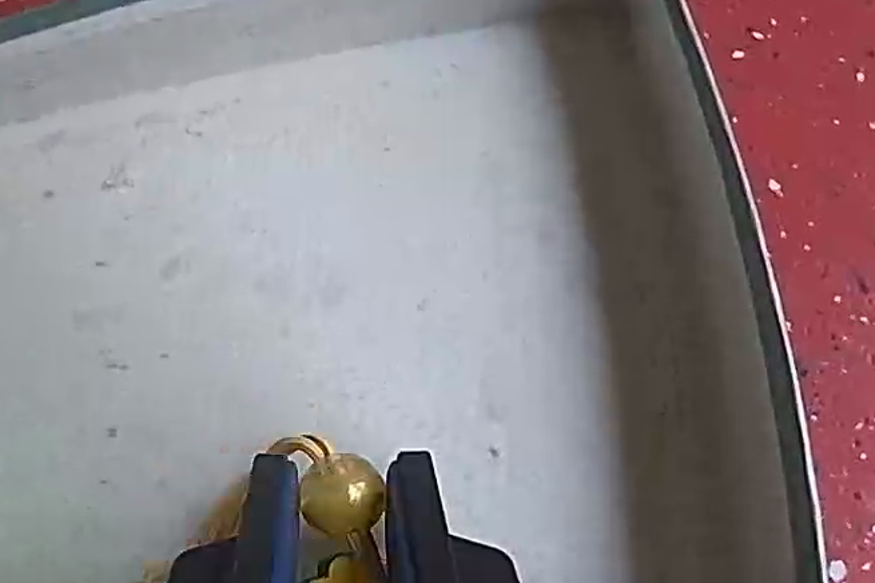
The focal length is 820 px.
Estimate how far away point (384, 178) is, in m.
0.172
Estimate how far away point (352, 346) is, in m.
0.154
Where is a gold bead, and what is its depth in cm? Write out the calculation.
Position in the image: (338, 494)
Edge pixels: (341, 453), (341, 539)
Span in pixels = 539 - 453 = 86 px
Physical span ≈ 1.3 cm
Distance = focal length · physical span / span in pixels = 820 · 1.3 / 86 = 12.4 cm
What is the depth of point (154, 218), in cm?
18.5
